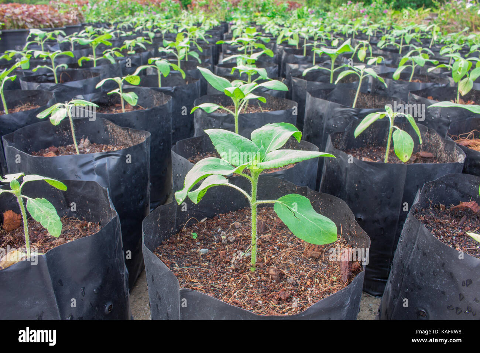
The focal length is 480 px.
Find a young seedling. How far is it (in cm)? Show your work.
Position in the image: (257, 164)
Edges: (205, 131), (336, 232)
Span in pixels = √((336 − 205)² + (232 − 131)²) = 165 px
Physical span ≈ 14.5 cm
Distance = focal length × physical span ÷ span in pixels = 480 × 14.5 ÷ 165 = 42.2 cm
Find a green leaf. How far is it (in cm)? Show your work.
Position in the image: (288, 158)
Edges: (257, 164), (334, 156)
Span in pixels = √((334 − 257)² + (164 − 156)²) = 77 px
Physical span ≈ 6.3 cm
Distance = focal length × physical span ÷ span in pixels = 480 × 6.3 ÷ 77 = 39.3 cm
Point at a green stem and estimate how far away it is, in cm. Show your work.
Position in the image: (254, 220)
Edges: (254, 172), (254, 271)
Span in pixels = 271 − 172 = 99 px
Physical span ≈ 9.4 cm
Distance = focal length × physical span ÷ span in pixels = 480 × 9.4 ÷ 99 = 45.6 cm
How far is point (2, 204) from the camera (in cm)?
53.9
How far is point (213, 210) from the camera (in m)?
0.577
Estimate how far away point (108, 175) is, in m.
0.629
